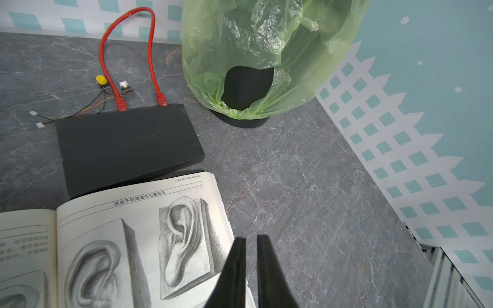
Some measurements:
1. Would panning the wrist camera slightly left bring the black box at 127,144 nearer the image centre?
yes
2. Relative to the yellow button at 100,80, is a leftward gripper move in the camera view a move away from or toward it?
toward
